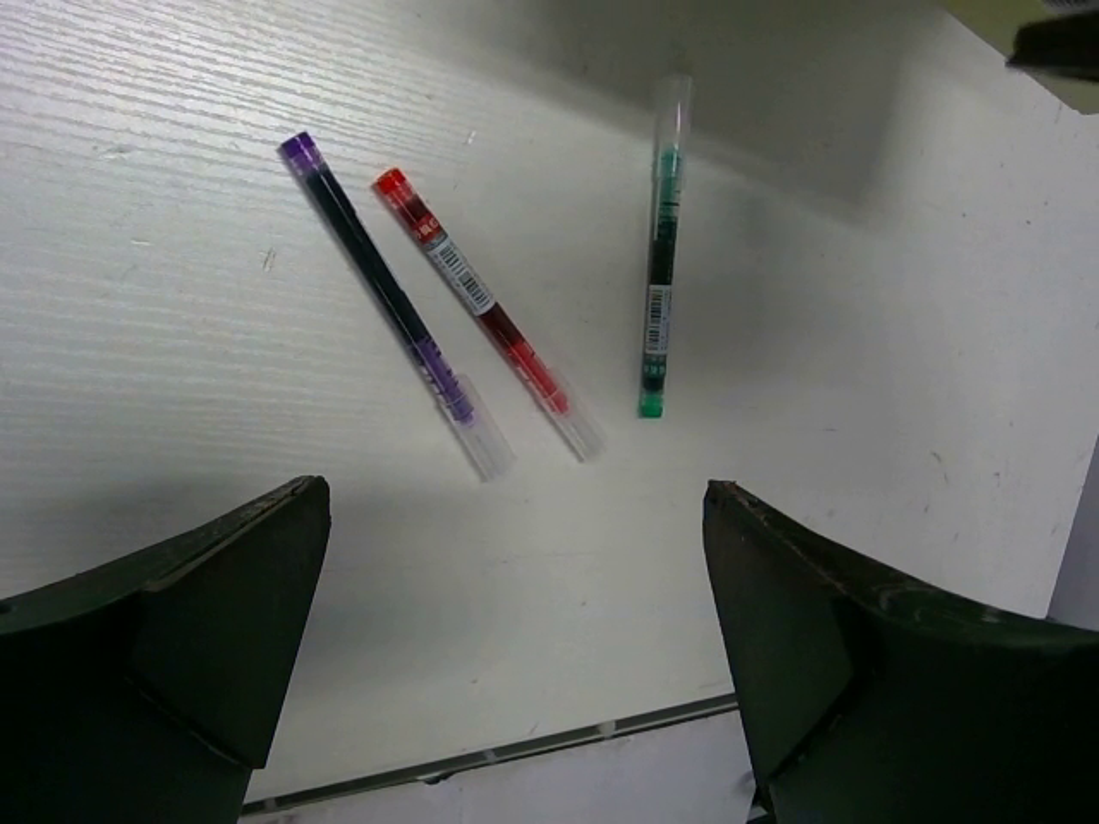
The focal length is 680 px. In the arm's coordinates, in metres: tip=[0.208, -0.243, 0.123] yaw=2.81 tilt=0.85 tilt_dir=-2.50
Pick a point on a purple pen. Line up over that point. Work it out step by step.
Purple pen: at (394, 309)
Going straight down, the gripper lands at: (358, 409)
Offset right in the image: about 0.012 m
Offset up in the image: about 0.035 m
Image right, in the arm's axes = (cos(yaw), sin(yaw)) = (cos(2.81), sin(2.81)) = (-0.946, 0.326)
Image up, in the arm's axes = (-sin(yaw), cos(yaw)) = (-0.326, -0.946)
Move = offset right * image right + offset up * image up = 0.012 * (-0.946, 0.326) + 0.035 * (-0.326, -0.946) = (-0.023, -0.029) m
Goal = tip + move = (0.208, -0.243) + (-0.023, -0.029) = (0.185, -0.272) m
Length of the move = sqrt((-0.023)^2 + (-0.029)^2) = 0.037 m
Already lined up (within 0.02 m)? 0.037 >= 0.02, so no
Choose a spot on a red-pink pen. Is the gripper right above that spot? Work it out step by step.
Red-pink pen: at (486, 313)
Going straight down, the gripper lands at: (358, 409)
Offset right in the image: about 0.048 m
Offset up in the image: about 0.033 m
Image right, in the arm's axes = (cos(yaw), sin(yaw)) = (cos(2.81), sin(2.81)) = (-0.946, 0.326)
Image up, in the arm's axes = (-sin(yaw), cos(yaw)) = (-0.326, -0.946)
Move = offset right * image right + offset up * image up = 0.048 * (-0.946, 0.326) + 0.033 * (-0.326, -0.946) = (-0.056, -0.016) m
Goal = tip + move = (0.208, -0.243) + (-0.056, -0.016) = (0.152, -0.259) m
Length of the move = sqrt((-0.056)^2 + (-0.016)^2) = 0.058 m
Lined up (within 0.02 m)? 0.058 >= 0.02, so no
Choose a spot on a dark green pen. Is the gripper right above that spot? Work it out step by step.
Dark green pen: at (660, 277)
Going straight down, the gripper lands at: (358, 409)
Offset right in the image: about 0.129 m
Offset up in the image: about 0.046 m
Image right, in the arm's axes = (cos(yaw), sin(yaw)) = (cos(2.81), sin(2.81)) = (-0.946, 0.326)
Image up, in the arm's axes = (-sin(yaw), cos(yaw)) = (-0.326, -0.946)
Move = offset right * image right + offset up * image up = 0.129 * (-0.946, 0.326) + 0.046 * (-0.326, -0.946) = (-0.137, -0.001) m
Goal = tip + move = (0.208, -0.243) + (-0.137, -0.001) = (0.071, -0.244) m
Length of the move = sqrt((-0.137)^2 + (-0.001)^2) = 0.137 m
Lined up (within 0.02 m)? 0.137 >= 0.02, so no
